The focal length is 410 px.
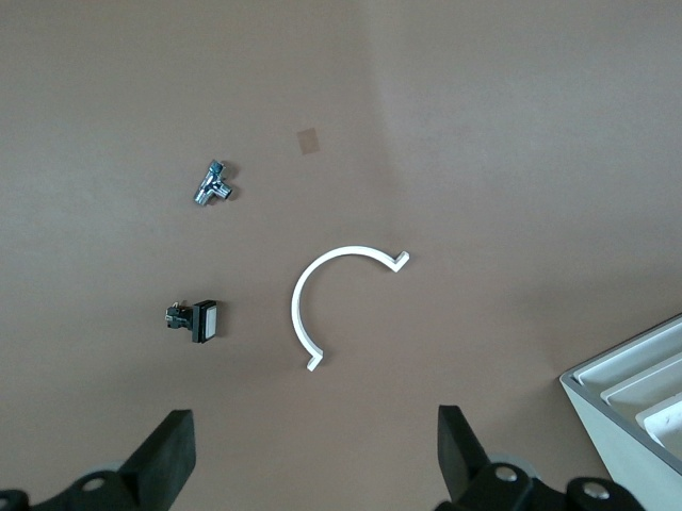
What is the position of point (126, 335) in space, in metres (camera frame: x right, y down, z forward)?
(-0.296, 0.103, 0.556)

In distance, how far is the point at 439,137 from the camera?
1.718 ft

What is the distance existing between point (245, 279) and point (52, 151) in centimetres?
29.6

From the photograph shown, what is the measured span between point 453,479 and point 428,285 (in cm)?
42.6

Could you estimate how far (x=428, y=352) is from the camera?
55.9 centimetres

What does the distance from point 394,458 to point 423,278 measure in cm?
25.9

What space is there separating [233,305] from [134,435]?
0.238 m

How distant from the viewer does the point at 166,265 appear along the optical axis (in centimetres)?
54.4

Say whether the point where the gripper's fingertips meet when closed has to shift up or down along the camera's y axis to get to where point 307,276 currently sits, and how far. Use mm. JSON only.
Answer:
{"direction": "up", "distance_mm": 41}

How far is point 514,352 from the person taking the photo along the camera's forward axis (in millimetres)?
559

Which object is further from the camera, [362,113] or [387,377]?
[387,377]

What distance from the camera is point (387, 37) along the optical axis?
20.05 inches

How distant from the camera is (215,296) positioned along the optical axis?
54.9 cm

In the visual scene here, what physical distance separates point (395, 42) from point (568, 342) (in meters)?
0.454

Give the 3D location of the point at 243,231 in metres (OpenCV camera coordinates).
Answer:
(-0.132, -0.037, 0.539)

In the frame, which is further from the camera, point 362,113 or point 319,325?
point 319,325

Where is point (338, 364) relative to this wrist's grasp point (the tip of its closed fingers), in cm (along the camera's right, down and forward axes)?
(0.2, 8.0, 39.6)

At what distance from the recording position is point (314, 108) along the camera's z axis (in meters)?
0.519

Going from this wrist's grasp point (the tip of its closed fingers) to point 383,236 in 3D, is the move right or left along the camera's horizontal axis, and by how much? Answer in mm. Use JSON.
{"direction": "right", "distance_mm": 61}

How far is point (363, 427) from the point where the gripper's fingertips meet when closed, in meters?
0.443

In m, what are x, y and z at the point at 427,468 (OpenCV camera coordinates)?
(0.118, 0.295, 0.579)

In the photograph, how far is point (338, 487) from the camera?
0.583 metres

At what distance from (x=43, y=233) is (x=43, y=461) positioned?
322 millimetres

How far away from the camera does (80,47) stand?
0.511m

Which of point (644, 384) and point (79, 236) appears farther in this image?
point (79, 236)
